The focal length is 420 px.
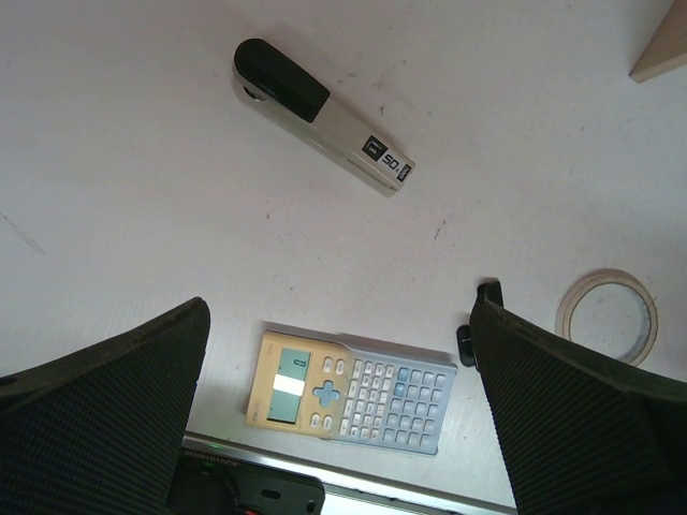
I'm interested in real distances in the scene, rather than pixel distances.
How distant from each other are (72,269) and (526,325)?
0.326m

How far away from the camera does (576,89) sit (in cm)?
35.6

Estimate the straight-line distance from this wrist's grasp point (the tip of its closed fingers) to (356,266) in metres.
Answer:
0.196

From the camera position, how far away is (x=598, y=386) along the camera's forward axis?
0.251 feet

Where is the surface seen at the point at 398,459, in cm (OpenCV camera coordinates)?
(4.7, 17.5, 36.2)

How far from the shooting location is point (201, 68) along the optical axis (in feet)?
1.042

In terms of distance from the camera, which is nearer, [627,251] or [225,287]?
[225,287]

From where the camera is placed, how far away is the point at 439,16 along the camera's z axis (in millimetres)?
337

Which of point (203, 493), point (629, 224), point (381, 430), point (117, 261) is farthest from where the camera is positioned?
point (629, 224)

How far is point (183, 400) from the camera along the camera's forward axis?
0.409 ft

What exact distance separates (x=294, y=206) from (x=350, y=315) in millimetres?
100

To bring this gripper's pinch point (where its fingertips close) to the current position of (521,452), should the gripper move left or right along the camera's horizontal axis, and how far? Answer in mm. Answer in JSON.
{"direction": "right", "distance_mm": 48}

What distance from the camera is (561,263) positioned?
367mm

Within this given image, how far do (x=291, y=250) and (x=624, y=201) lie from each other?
0.295m

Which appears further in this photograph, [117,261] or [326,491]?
[326,491]

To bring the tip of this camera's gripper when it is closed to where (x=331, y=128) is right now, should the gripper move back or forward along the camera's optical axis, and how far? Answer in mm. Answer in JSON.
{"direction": "forward", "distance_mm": 138}

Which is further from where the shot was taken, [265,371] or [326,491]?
[326,491]

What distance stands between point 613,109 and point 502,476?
13.31 inches

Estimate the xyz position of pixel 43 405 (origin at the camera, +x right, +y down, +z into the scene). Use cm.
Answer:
(-4.8, 2.4, 6.7)

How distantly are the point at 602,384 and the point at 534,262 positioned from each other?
1.021 feet

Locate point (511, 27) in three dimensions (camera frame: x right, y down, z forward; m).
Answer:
(0.139, -0.190, 0.345)

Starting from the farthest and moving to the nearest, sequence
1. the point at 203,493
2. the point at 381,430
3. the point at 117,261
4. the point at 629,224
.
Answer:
the point at 629,224
the point at 381,430
the point at 117,261
the point at 203,493

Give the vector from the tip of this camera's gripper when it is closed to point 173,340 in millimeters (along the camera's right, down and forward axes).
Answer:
(-46, 5, -32)

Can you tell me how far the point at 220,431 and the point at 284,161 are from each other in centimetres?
22.4

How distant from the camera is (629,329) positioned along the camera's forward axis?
38.0cm

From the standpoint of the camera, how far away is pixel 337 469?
1.167 ft

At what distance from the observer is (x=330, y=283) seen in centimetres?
34.3
